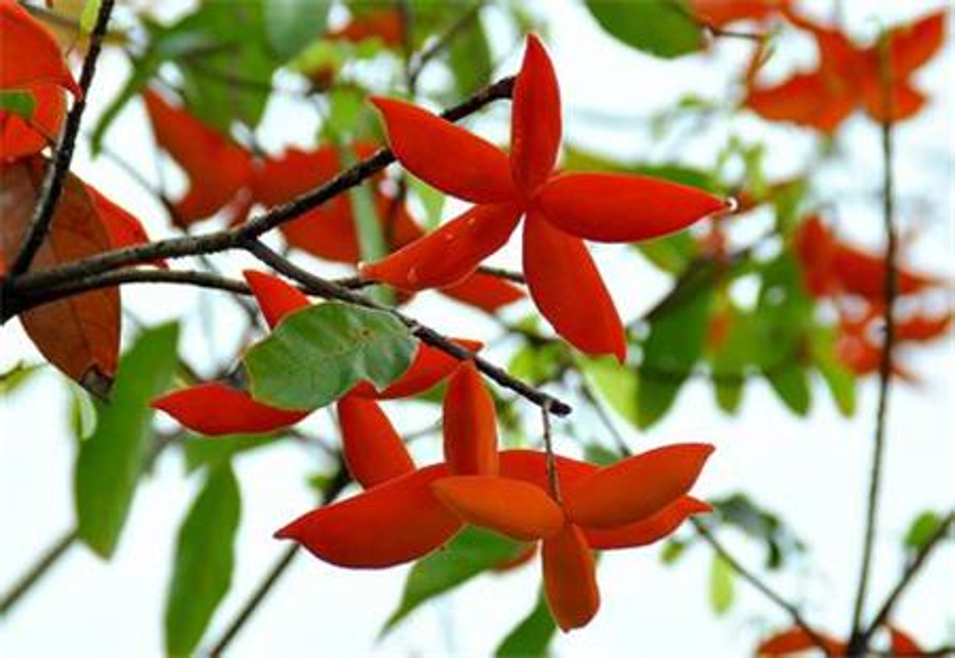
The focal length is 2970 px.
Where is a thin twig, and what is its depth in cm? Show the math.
Location: (408, 321)
Endpoints: (247, 245), (569, 410)
Span in the image = sqrt((569 - 247)**2 + (410 - 245)**2) = 362 px
Physical span ~ 9.6 cm
Depth = focal length * physical span / span in the image = 2970 * 9.6 / 362 = 78.8 cm
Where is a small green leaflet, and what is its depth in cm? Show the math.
Location: (122, 440)
Endpoints: (88, 544), (162, 325)
Span in the image = sqrt((162 - 88)**2 + (544 - 325)**2) = 231 px
Physical span ~ 9.9 cm
Depth = focal length * physical span / span in the image = 2970 * 9.9 / 231 = 127.3 cm
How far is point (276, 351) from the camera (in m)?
0.761
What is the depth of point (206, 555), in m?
1.349
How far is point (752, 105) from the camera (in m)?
1.597
